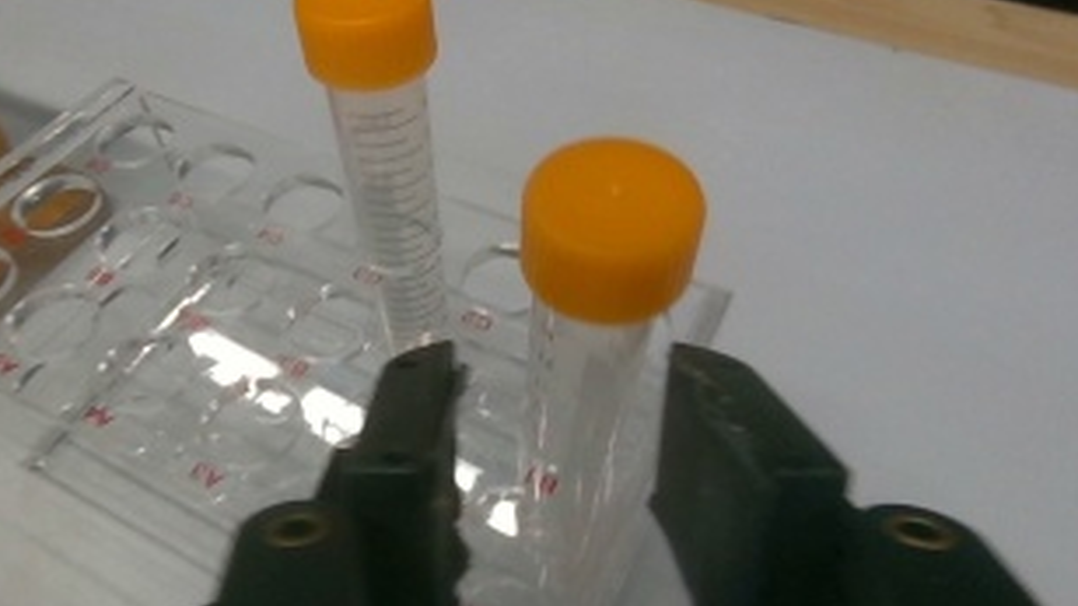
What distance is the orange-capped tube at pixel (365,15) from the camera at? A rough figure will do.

4in

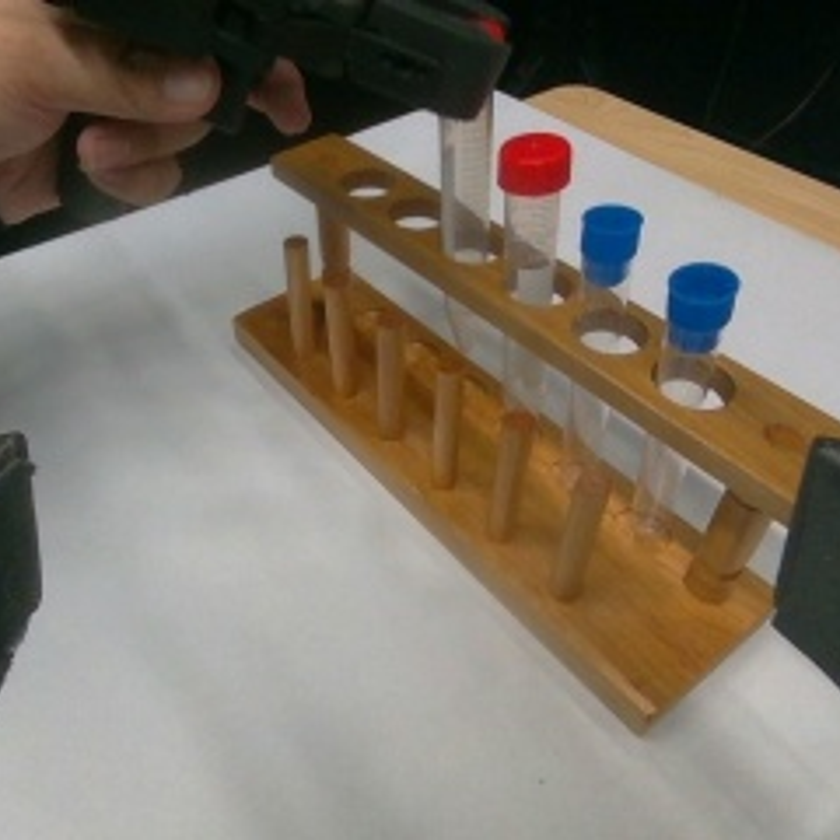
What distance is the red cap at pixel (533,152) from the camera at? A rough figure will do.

9in

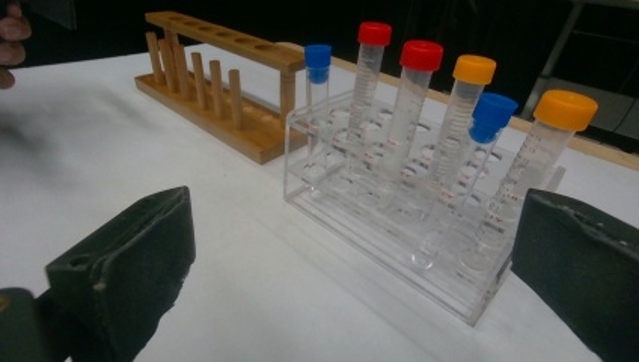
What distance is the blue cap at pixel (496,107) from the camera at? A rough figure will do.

5in

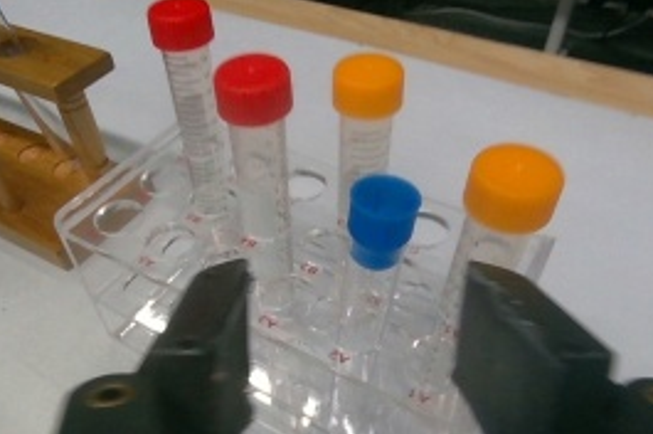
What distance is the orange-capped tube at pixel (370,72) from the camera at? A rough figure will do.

6in

